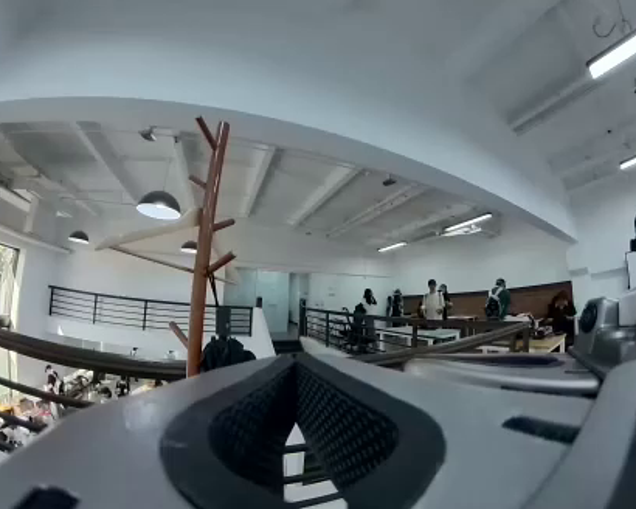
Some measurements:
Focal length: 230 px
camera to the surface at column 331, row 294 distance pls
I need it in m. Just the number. 6.37
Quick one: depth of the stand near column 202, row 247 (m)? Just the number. 0.50
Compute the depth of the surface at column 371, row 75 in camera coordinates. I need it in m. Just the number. 1.48
